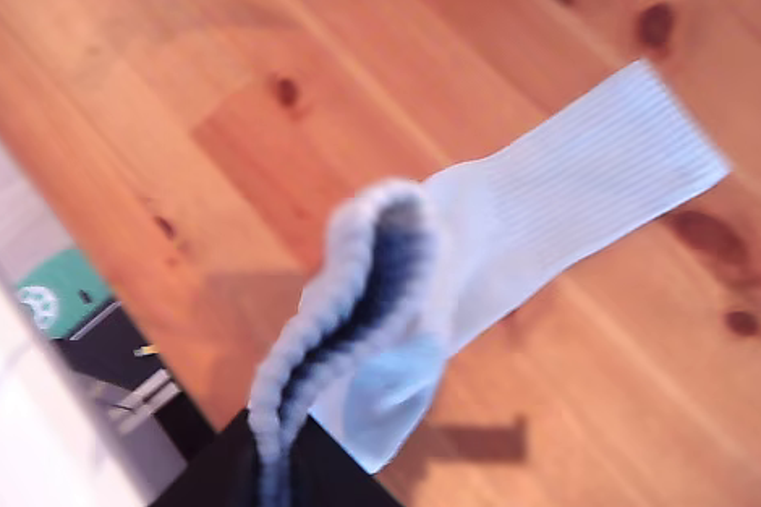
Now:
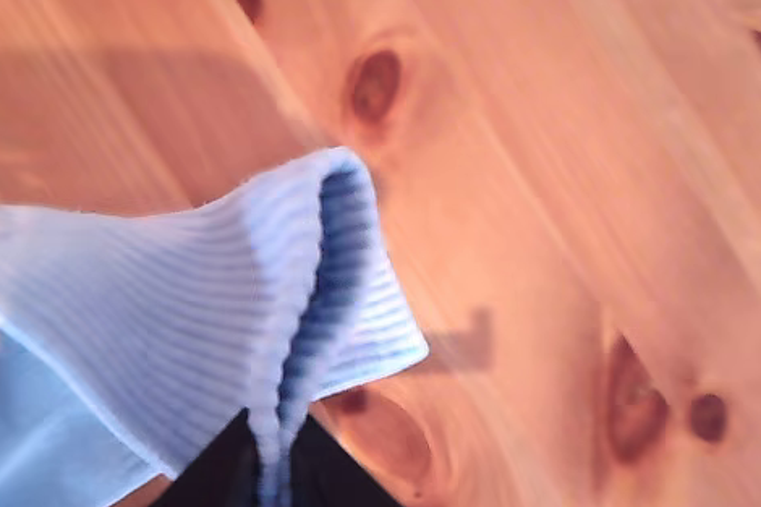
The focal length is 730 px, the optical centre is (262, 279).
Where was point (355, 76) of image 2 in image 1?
[640, 22]
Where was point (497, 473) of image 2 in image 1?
out of view
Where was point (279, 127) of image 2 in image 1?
[595, 61]
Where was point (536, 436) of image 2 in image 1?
out of view
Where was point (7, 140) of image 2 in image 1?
[429, 104]
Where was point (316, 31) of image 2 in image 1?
[610, 3]
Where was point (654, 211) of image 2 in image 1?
out of view
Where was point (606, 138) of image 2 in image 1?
out of view
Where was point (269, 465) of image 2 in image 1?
moved
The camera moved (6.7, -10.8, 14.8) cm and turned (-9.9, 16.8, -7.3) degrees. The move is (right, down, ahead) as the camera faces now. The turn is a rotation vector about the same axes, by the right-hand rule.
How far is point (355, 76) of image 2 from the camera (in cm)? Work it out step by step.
In image 1: (640, 22)
Lens distortion: small
Without the rotation = (640, 22) rotated by (9.9, -16.8, 7.3) degrees = (450, -57)
Disparity in y = -57 - 76 = -133 px
Pixels from centre = -57 - 279 = -336 px
Depth = (focal length × move down - pixels from centre × move ahead) / disparity = (730 × (-10.8) - (-336) × 14.8) / (-133) = (-7884 - (-4972.8)) / (-133) = -2911.2 / (-133) = 21.9 cm
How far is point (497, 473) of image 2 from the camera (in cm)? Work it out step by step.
In image 1: out of view, so can't triangulate
Estimated depth ≈ 22.8 cm
